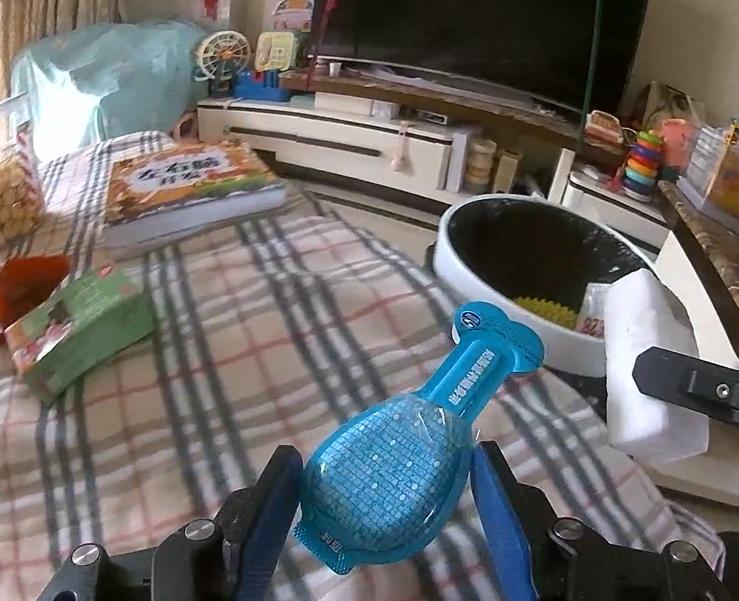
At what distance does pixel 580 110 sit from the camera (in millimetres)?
1169

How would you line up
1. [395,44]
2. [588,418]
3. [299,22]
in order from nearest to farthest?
[588,418] < [395,44] < [299,22]

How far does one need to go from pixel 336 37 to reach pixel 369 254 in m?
1.518

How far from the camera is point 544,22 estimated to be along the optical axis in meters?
1.049

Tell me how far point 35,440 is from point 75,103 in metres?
1.776

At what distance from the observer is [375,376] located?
211 mm

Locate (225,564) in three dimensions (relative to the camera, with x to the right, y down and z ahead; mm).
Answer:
(-29, 50, 64)

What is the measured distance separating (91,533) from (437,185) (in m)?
1.398

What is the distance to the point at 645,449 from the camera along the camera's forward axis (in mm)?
127

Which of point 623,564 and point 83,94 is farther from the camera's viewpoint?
point 83,94

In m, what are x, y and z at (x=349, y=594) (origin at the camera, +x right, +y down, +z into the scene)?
(-0.008, 0.105, 0.120)

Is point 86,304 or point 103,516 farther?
point 86,304

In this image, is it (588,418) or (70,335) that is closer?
(70,335)

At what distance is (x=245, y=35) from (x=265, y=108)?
1.942 feet

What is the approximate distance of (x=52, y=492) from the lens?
0.135 m

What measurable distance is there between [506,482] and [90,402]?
0.199 m

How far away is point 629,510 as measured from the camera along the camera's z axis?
15.1 centimetres

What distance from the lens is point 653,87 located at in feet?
3.575

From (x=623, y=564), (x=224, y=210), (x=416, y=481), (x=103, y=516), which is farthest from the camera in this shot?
(x=224, y=210)

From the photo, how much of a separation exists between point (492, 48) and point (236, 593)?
1.543 metres

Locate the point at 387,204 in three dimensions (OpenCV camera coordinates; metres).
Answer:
(0.063, -0.354, 1.488)

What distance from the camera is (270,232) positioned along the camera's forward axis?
1.001 ft

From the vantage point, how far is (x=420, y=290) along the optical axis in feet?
0.790
